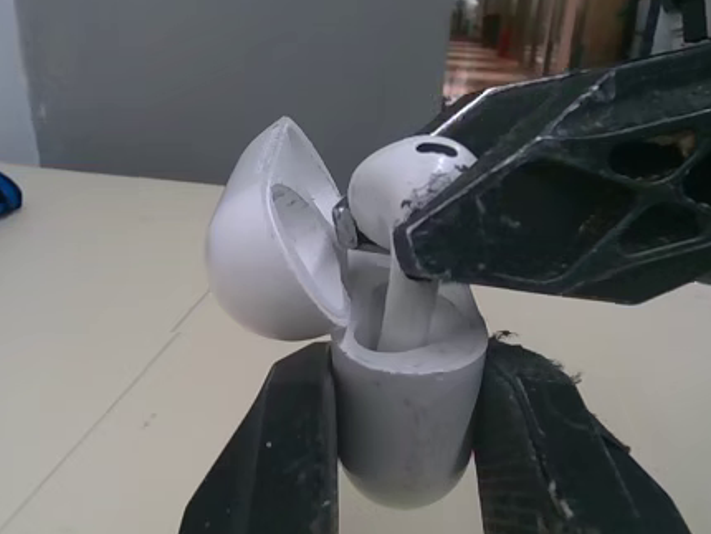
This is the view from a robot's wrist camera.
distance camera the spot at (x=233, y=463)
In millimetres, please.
67 mm or so.
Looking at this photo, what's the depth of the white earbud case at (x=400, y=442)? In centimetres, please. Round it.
About 8 cm from the camera.
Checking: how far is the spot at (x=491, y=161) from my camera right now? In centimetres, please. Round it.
About 7 cm from the camera.
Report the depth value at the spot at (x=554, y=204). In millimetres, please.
Approximately 72 mm.
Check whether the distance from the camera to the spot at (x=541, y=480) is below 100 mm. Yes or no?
yes
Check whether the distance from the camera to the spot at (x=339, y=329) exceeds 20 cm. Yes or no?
no
